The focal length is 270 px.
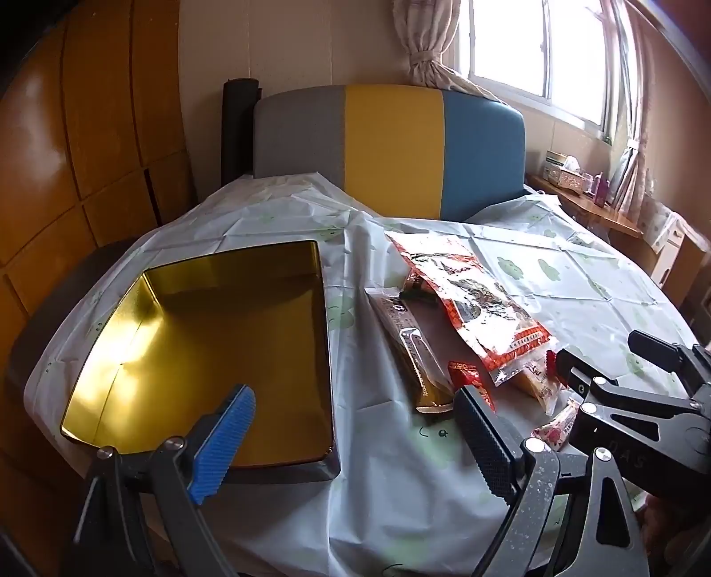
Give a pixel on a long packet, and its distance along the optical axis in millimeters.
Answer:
(413, 350), 251 millimeters

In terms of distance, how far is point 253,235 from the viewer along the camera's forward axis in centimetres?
47.5

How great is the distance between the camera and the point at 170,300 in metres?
0.337

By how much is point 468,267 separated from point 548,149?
140.9 cm

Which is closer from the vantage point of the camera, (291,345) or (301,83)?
(291,345)

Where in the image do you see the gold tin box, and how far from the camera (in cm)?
(213, 346), 27.1 cm

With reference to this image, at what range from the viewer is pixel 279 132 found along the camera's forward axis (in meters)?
0.871

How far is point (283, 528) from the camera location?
0.462ft

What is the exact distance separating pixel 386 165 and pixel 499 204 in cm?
45.8

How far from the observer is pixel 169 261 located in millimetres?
433

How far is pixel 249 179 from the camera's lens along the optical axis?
88.5 centimetres

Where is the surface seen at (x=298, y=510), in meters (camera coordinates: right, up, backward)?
(-0.039, -0.143, -0.153)

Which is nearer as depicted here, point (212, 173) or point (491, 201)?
point (491, 201)

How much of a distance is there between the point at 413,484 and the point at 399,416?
59 mm

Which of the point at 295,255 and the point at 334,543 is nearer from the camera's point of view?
the point at 334,543

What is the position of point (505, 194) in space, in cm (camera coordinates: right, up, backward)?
(61.5, 46.6, -90.9)

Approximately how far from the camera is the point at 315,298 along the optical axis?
0.328m

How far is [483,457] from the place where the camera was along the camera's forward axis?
3.02 inches

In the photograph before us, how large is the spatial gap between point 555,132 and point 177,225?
1.768m
